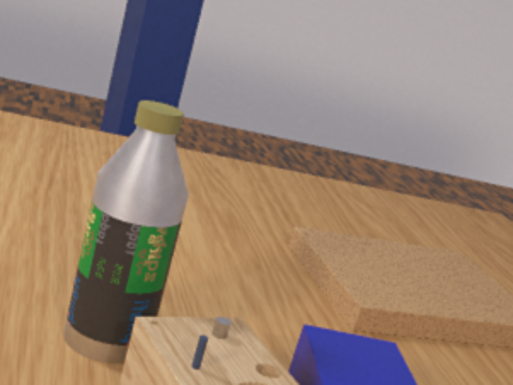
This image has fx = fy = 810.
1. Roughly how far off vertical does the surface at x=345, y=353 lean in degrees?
About 90°
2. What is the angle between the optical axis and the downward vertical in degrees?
About 73°
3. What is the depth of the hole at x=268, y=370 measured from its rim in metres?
About 0.006 m
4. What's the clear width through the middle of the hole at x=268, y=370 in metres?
About 0.016 m
